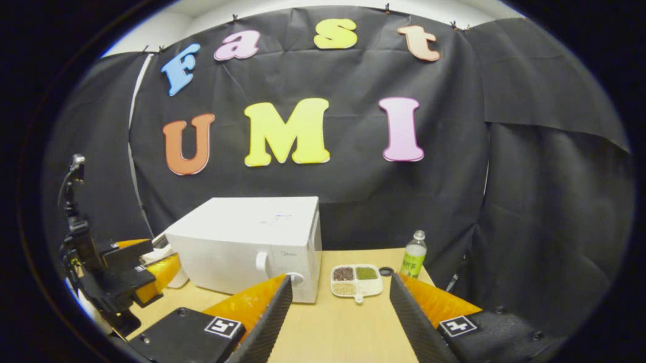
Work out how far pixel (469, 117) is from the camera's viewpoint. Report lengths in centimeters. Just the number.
70.6
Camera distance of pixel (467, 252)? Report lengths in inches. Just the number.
33.1
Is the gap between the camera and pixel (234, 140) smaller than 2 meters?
yes
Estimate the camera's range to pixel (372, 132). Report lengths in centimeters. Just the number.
78.2
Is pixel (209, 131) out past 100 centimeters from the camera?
no
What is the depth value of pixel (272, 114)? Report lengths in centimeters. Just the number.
81.3
